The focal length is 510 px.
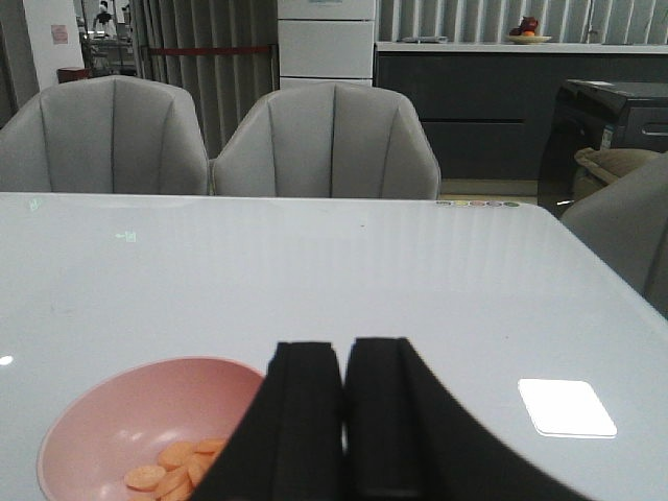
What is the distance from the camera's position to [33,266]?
0.630 m

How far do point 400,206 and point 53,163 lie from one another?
2.602 feet

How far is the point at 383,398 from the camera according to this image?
0.305ft

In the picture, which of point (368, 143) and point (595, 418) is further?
point (368, 143)

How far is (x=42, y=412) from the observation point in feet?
1.288

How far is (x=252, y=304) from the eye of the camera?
54.8cm

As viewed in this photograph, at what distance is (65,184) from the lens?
116.0 cm

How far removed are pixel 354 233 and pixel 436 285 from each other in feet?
0.602

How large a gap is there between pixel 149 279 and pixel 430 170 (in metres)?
0.624

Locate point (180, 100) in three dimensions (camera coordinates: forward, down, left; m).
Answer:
(1.150, -0.307, 0.336)

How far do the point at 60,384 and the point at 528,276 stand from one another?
1.652 ft

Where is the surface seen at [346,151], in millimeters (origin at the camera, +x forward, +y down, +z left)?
(1158, -195, -34)

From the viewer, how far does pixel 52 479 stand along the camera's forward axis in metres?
0.276

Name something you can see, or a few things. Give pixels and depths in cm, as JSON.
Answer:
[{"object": "ham", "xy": [172, 463], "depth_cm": 33.5}, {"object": "bowl", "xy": [137, 419], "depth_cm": 34.7}]

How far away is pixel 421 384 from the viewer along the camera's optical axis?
0.299 ft

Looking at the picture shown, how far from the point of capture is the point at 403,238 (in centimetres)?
72.2

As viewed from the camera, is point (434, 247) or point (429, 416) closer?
point (429, 416)

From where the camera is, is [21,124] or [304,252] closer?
[304,252]
